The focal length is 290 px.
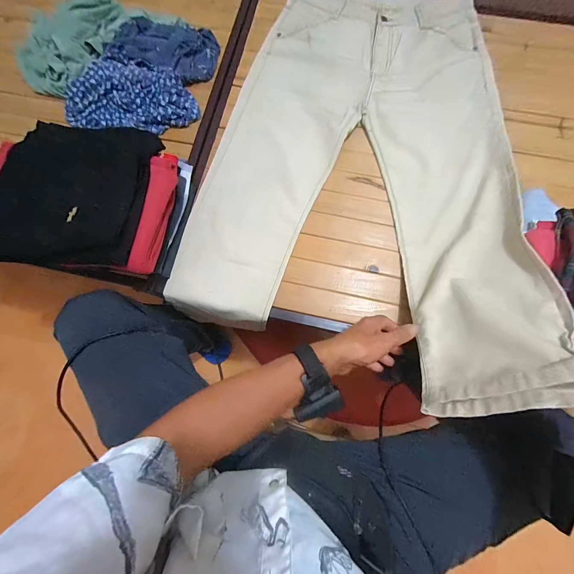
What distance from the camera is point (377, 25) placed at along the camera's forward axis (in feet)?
2.116

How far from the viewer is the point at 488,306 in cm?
40.5

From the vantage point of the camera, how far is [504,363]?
0.333m

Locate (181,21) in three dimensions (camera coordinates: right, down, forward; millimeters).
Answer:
(-240, -600, 656)

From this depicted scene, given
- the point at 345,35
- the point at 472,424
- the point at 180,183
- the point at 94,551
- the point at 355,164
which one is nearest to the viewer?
the point at 94,551

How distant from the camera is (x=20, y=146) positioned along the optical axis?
20.56 inches

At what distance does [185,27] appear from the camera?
647 mm

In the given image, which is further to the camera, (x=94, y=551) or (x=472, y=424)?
(x=472, y=424)

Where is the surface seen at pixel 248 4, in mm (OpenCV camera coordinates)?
(-92, -674, 691)

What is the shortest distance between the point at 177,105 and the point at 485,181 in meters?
0.630

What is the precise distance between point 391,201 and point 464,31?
437 mm

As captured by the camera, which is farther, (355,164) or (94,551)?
(355,164)

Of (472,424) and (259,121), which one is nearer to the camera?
(472,424)

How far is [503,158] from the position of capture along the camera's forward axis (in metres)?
0.529

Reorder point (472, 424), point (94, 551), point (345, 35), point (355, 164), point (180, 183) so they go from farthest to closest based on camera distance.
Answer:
point (345, 35) > point (355, 164) > point (180, 183) > point (472, 424) > point (94, 551)

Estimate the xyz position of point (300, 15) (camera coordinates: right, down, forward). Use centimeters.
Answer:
(3.0, -62.4, 66.5)

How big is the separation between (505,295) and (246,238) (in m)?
0.416

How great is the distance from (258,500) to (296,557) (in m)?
0.066

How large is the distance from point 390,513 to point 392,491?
2.6 cm

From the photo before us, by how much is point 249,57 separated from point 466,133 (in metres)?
0.502

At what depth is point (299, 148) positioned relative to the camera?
1.914ft

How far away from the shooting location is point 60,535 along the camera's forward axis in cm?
19.6

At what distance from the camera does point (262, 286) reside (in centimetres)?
52.2
